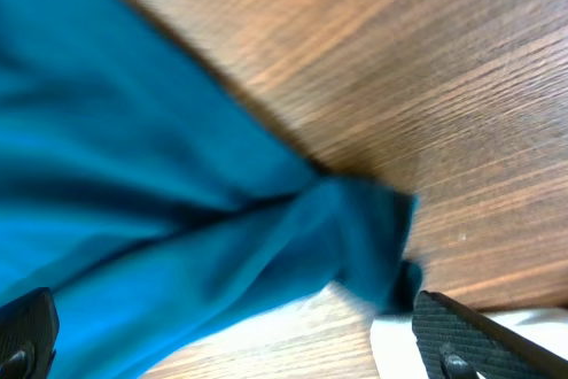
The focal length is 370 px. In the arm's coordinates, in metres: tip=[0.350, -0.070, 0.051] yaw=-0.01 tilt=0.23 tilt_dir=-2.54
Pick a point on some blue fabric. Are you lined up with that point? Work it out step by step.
Blue fabric: pixel (84, 178)
Where the gripper would land: (275, 170)
Error right in the picture ≈ -0.090 m
Error up in the picture ≈ -0.016 m
Picture right, in the arm's axes = (cos(yaw), sin(yaw)) = (cos(-0.01), sin(-0.01)) = (1.000, -0.010)
Picture up, in the arm's axes = (-sin(yaw), cos(yaw)) = (0.010, 1.000)
Move = error right * picture right + error up * picture up = -0.090 * (1.000, -0.010) + (-0.016) * (0.010, 1.000) = (-0.090, -0.015) m
Target = tip + move = (0.350, -0.070) + (-0.090, -0.015) = (0.260, -0.085) m
Distance to move = sqrt((-0.090)^2 + (-0.015)^2) = 0.091 m
Lined up (within 0.02 m)? 0.091 >= 0.02, so no
